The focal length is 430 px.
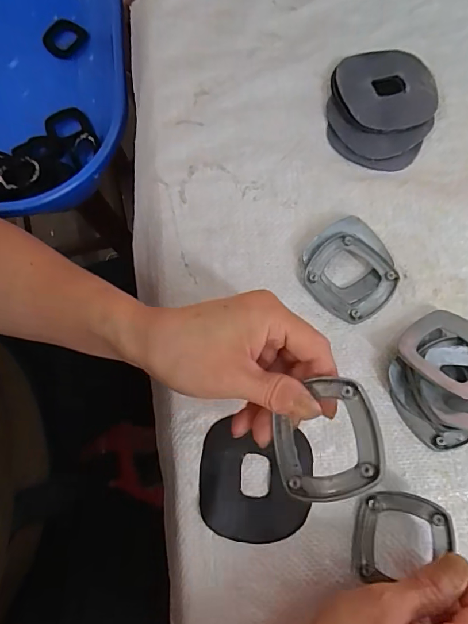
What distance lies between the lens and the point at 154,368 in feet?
0.760

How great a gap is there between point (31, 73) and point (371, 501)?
758mm

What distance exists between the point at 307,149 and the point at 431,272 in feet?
0.455

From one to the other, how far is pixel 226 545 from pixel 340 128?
32.6 cm

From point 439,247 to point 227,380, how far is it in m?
0.215

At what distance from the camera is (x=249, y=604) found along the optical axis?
271mm

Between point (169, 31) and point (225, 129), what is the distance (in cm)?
11.6

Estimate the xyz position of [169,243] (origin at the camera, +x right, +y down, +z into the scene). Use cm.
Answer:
(-5.0, -5.3, 33.6)

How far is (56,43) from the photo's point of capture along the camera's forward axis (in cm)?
68.2

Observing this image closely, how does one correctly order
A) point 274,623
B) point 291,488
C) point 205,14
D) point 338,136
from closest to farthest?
1. point 291,488
2. point 274,623
3. point 338,136
4. point 205,14

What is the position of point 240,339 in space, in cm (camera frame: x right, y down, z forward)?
(0.3, 1.5, 22.9)

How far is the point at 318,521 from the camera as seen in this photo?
285 mm

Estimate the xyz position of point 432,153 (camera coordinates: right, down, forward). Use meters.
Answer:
(0.162, -0.130, 0.359)

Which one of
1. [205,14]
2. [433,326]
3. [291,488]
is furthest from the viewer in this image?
[205,14]

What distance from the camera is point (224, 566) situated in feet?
0.911

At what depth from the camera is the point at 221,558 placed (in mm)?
279

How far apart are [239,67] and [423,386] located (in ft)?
0.990

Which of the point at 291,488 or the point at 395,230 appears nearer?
the point at 291,488

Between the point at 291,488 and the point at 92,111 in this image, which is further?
the point at 92,111

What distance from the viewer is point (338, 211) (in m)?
0.342

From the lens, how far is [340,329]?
12.56 inches

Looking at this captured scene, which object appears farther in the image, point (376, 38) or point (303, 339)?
point (376, 38)

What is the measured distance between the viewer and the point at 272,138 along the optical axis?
0.356m
